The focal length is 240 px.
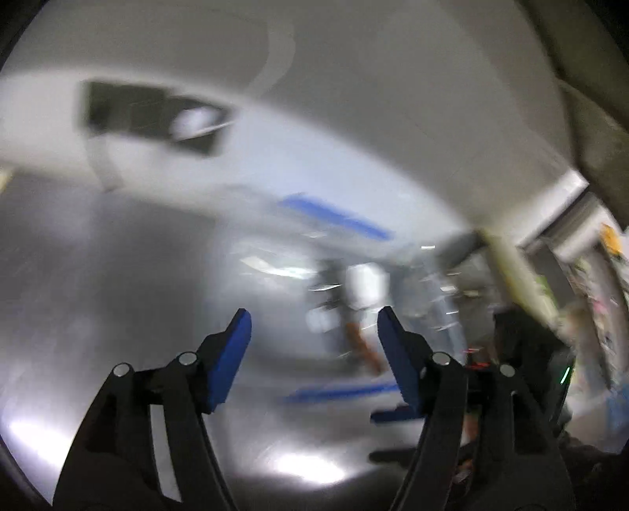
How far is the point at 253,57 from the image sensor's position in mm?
226

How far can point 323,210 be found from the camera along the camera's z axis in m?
0.457

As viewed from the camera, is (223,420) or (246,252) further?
(246,252)

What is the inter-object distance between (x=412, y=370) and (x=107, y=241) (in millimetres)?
415

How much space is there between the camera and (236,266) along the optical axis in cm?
39.7

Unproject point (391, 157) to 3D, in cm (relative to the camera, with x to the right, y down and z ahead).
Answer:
(13.7, -16.9, 38.6)

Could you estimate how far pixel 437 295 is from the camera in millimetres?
459

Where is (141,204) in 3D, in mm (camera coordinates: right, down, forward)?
(-306, -88, 347)

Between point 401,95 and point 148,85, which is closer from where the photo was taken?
point 148,85

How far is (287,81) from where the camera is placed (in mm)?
262

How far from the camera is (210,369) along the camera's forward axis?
0.071 metres

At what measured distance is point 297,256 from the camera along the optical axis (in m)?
0.490

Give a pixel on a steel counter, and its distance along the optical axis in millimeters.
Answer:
(118, 275), 266 millimeters

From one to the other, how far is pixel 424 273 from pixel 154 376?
551 mm

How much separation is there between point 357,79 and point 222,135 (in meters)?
0.209

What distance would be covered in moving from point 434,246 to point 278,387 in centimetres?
54.4

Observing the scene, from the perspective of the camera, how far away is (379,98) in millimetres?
294

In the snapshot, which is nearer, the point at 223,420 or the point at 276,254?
the point at 223,420
